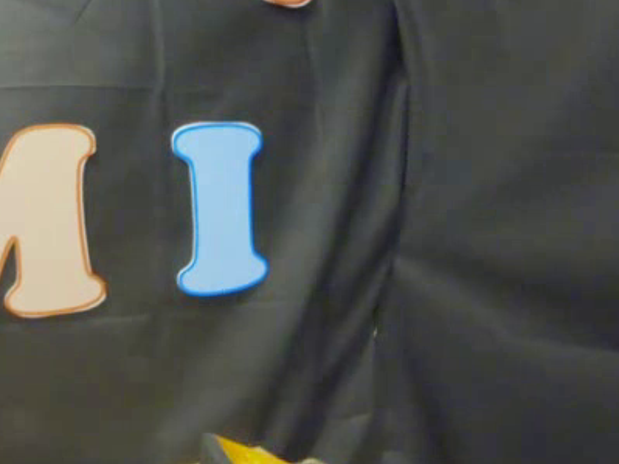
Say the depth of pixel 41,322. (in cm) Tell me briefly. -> 64.3 centimeters, roughly.
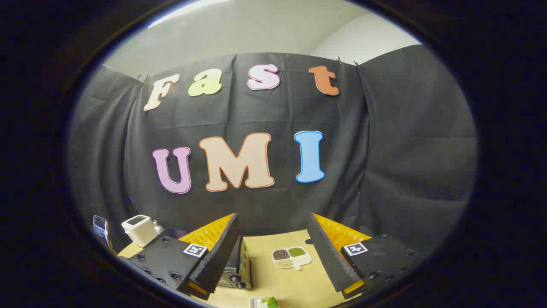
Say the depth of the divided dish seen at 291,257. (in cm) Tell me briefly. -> 46.1 centimeters, roughly.
